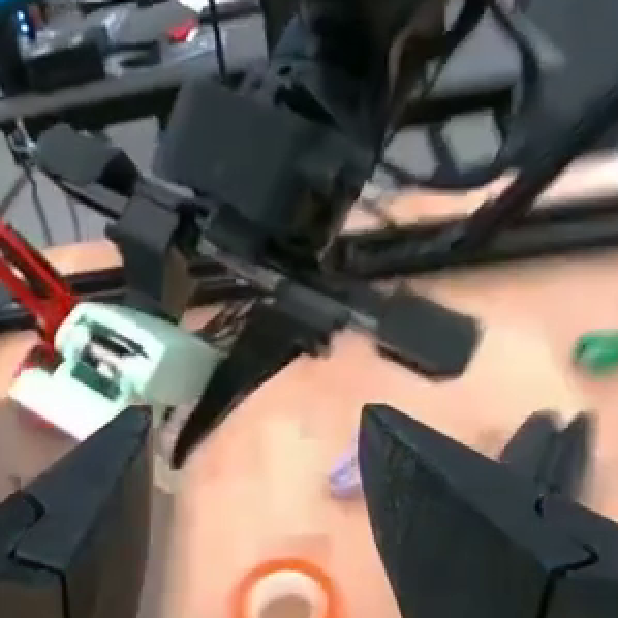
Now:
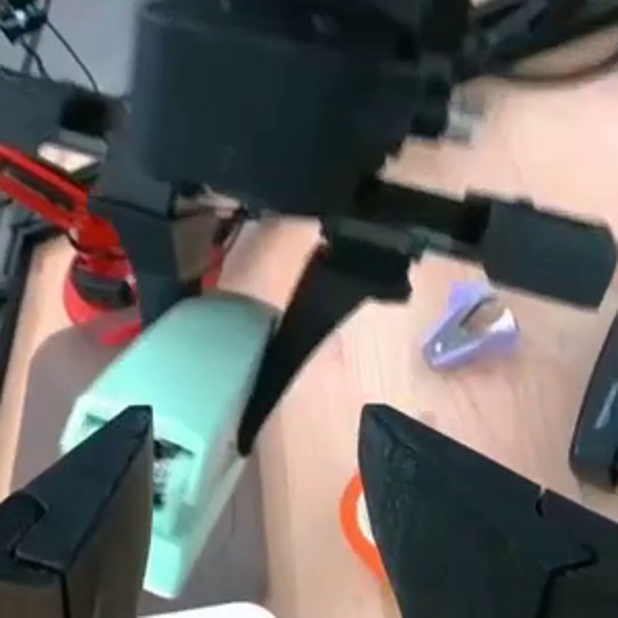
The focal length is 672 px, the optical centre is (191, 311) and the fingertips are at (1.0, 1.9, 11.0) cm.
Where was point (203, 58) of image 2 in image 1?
[220, 107]
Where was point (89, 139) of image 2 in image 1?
[116, 194]
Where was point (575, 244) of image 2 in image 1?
[451, 324]
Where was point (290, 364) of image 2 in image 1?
[225, 399]
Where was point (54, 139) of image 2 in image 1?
[87, 194]
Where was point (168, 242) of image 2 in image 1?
[159, 276]
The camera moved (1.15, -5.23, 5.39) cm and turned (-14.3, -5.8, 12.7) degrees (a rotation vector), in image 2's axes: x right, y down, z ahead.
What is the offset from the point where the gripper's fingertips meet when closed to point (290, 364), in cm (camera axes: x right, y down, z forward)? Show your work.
Same point in image 1: (225, 399)
Lens distortion: small
Corrected for the turn = (225, 399) rotated by (14.3, 5.8, -12.7) degrees = (294, 214)
Shift in y = 214 − 364 = -150 px
Pixels from centre = 214 − 311 = -97 px
Depth = (focal length × move down − pixels from centre × move ahead) ÷ shift = (672 × (-5.23) − (-97) × 5.39) ÷ (-150) = (-3514.56 − (-522.83)) ÷ (-150) = -2991.73 ÷ (-150) = 19.9 cm
Right of the camera = (x − centre x) × depth ÷ focal length = (290 − 191) × 19.9 ÷ 672 = 2.9 cm
Down from the camera = (y − centre y) × depth ÷ focal length = (364 − 311) × 19.9 ÷ 672 = 1.6 cm
From the fingertips = (right, down, depth) − fingertips = (2.9, 1.6, 19.9) − (1.0, 1.9, 11.0) = (1.9, -0.3, 8.9) cm
Between the fingers? no
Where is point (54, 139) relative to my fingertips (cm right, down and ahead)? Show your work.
Same point in image 1: (87, 194)
Lens distortion: small
Corrected for the turn = (87, 194) rotated by (14.3, 5.8, -12.7) degrees = (107, 34)
Shift in y = 34 − 139 = -105 px
Pixels from centre = 34 − 311 = -277 px
Depth = (focal length × move down − pixels from centre × move ahead) ÷ shift = (672 × (-5.23) − (-277) × 5.39) ÷ (-105) = (-3514.56 − (-1493.03)) ÷ (-105) = -2021.53 ÷ (-105) = 19.3 cm
Right of the camera = (x − centre x) × depth ÷ focal length = (54 − 191) × 19.3 ÷ 672 = -3.9 cm
Down from the camera = (y − centre y) × depth ÷ focal length = (139 − 311) × 19.3 ÷ 672 = -4.9 cm
From the fingertips = (right, down, depth) − fingertips = (-3.9, -4.9, 19.3) − (1.0, 1.9, 11.0) = (-4.9, -6.8, 8.3) cm
Between the fingers? no
